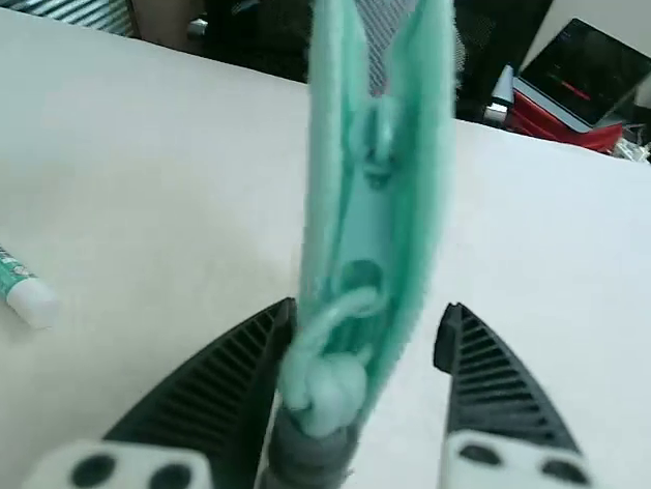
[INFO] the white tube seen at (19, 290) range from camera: 26.8 centimetres.
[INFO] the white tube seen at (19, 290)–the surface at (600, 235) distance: 43.4 centimetres.
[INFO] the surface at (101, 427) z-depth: 24.0 centimetres.
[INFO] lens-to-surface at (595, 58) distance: 121.4 centimetres.
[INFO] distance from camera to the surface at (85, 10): 99.9 centimetres.
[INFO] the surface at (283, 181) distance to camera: 39.6 centimetres.
